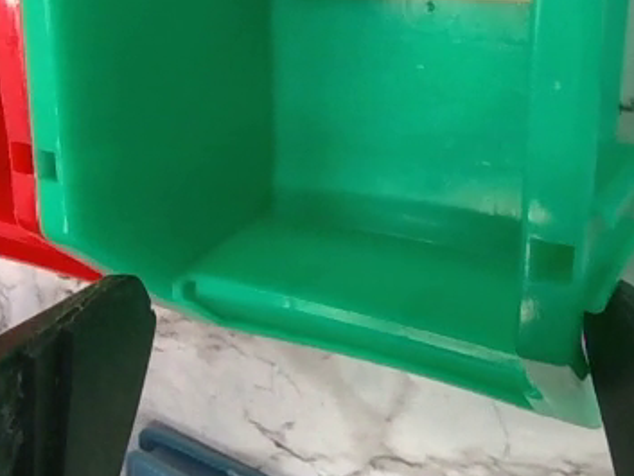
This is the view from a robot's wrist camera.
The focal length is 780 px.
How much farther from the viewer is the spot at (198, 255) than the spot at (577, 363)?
6.8 cm.
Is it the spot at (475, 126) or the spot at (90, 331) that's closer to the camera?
The spot at (90, 331).
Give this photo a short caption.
Gripper at an empty plastic bin
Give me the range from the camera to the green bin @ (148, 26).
17.6 cm.
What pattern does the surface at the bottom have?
Grey marble-like veining on white
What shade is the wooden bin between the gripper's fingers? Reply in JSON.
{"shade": "green", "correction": "The bin looks plastic, not wooden."}
